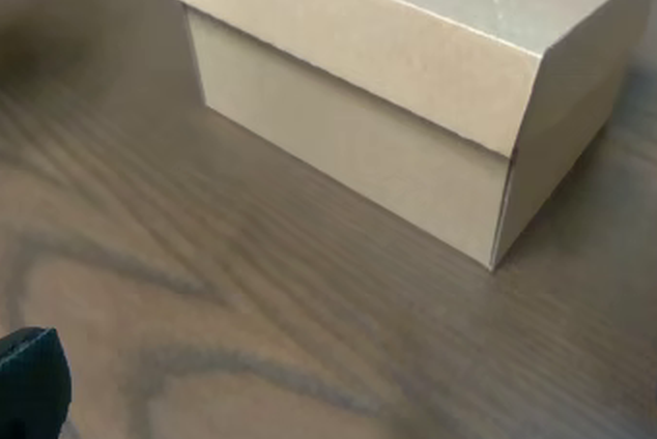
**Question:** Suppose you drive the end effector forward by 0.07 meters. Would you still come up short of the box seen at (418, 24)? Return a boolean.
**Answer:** true

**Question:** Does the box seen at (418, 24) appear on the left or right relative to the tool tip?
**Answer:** To line up with the box seen at (418, 24), the gripper must shift right.

